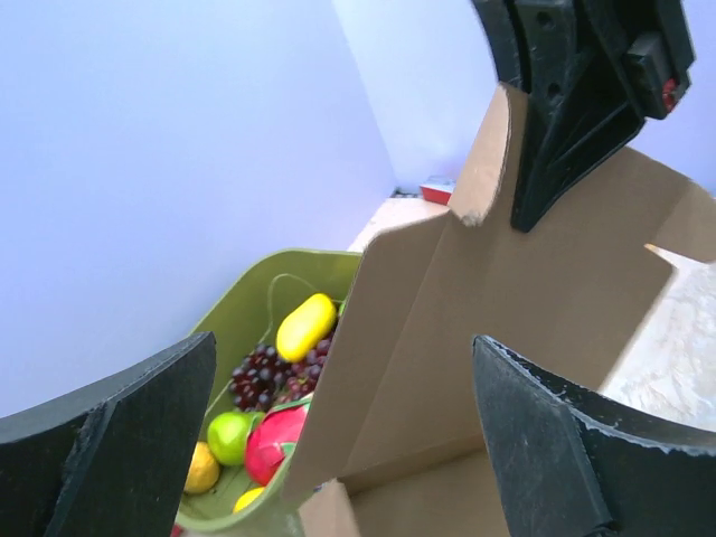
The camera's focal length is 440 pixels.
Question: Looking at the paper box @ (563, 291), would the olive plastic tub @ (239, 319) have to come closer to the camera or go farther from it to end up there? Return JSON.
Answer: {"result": "closer"}

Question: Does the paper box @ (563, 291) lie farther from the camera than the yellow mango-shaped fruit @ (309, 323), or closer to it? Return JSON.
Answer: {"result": "closer"}

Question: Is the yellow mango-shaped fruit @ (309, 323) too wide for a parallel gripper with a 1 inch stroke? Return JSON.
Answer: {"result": true}

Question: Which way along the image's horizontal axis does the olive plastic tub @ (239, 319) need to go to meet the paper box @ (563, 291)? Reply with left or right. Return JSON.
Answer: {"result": "right"}

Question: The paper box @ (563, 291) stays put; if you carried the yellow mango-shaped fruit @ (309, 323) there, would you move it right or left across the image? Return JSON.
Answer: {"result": "right"}

